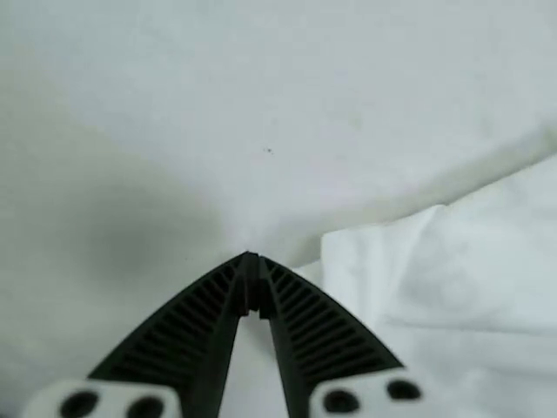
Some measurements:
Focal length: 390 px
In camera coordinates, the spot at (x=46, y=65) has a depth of 12.0 cm.
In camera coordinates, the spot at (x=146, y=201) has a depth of 13.8 cm.
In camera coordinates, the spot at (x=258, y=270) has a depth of 12.6 cm.
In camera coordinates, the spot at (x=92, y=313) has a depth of 15.7 cm.
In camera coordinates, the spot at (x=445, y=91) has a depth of 12.5 cm.
